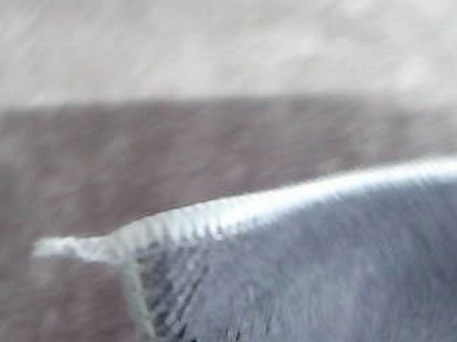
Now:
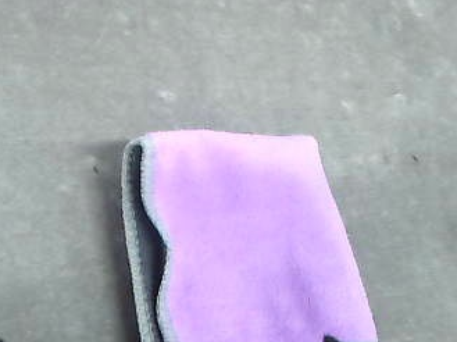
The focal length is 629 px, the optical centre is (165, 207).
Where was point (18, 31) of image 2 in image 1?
out of view
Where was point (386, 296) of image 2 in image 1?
out of view
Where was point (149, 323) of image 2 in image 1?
out of view
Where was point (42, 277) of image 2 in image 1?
out of view
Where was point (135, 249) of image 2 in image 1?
out of view
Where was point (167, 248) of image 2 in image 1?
out of view
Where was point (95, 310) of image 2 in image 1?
out of view
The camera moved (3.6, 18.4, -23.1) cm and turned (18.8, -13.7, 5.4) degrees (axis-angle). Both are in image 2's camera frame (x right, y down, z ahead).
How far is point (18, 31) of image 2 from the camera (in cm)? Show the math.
In image 1: out of view, so can't triangulate
Depth ≈ 34.8 cm
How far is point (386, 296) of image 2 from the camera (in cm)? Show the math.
In image 1: out of view, so can't triangulate
Depth ≈ 35.8 cm
